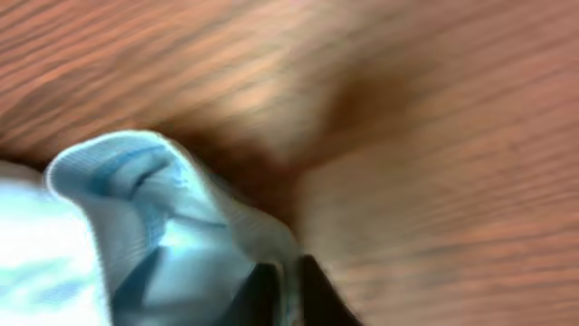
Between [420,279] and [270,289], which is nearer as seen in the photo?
[270,289]

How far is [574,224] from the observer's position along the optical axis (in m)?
0.122

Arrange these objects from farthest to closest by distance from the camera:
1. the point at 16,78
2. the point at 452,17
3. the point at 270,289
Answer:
1. the point at 16,78
2. the point at 452,17
3. the point at 270,289

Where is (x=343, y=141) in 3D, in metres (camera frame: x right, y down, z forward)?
(0.023, -0.008, 0.122)

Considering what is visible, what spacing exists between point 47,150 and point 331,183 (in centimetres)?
13.3

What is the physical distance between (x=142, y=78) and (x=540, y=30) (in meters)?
0.153

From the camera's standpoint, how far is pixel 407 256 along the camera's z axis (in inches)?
5.24

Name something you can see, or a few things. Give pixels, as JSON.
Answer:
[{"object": "blue cloth", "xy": [181, 244]}]

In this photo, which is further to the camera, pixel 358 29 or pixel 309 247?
pixel 309 247

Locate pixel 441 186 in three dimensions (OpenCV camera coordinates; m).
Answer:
(0.065, 0.011, 0.123)

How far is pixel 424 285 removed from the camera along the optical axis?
0.136 m

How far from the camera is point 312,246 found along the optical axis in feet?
0.447

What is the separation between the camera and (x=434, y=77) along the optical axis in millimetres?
112

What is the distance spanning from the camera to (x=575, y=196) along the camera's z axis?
0.118m

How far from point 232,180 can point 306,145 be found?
37mm

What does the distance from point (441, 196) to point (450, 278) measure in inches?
1.63

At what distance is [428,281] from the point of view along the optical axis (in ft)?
0.445

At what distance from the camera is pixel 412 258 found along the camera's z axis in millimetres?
133
